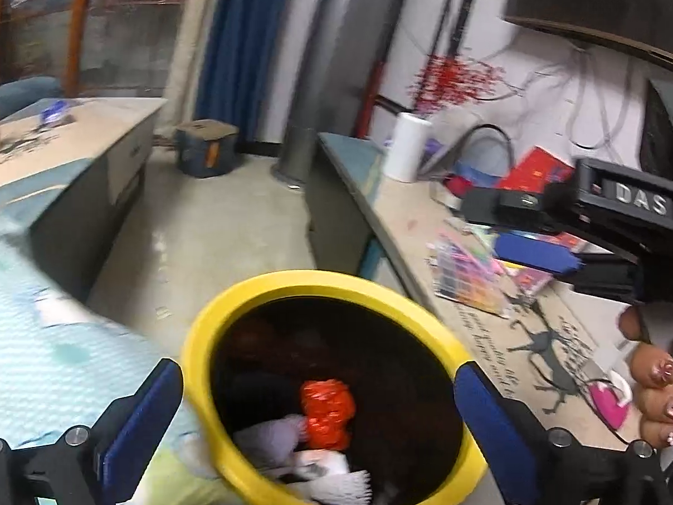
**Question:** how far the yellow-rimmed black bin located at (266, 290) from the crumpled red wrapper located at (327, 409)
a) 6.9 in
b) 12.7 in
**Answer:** a)

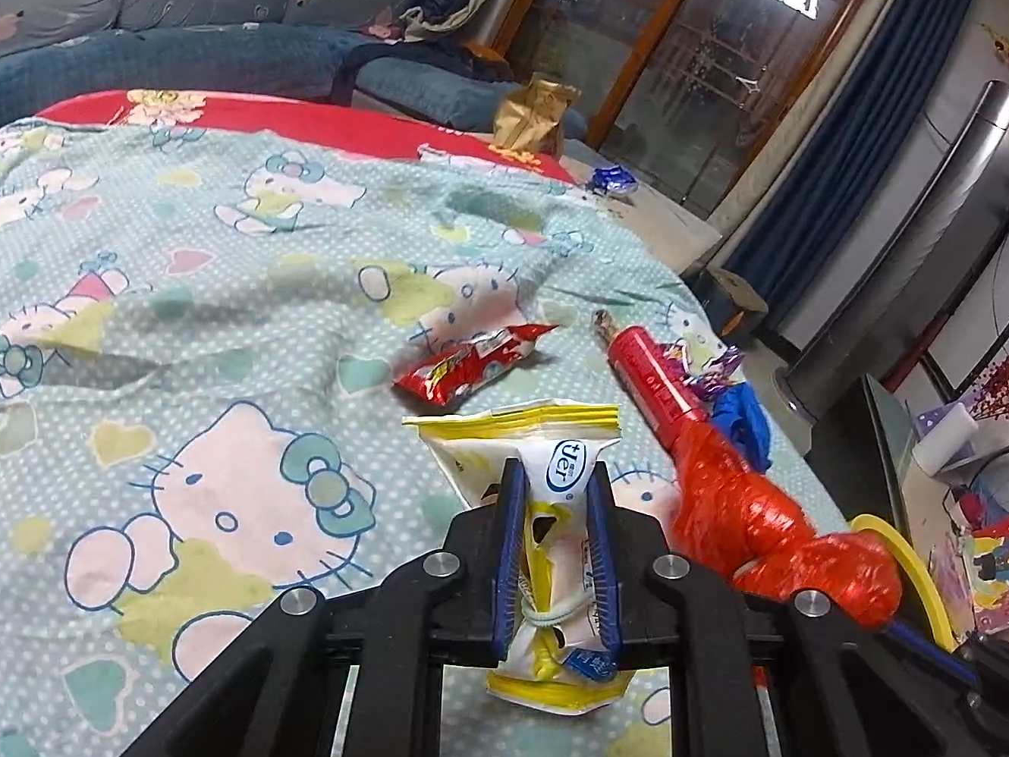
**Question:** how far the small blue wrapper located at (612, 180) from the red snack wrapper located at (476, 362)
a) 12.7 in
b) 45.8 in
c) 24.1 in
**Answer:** b)

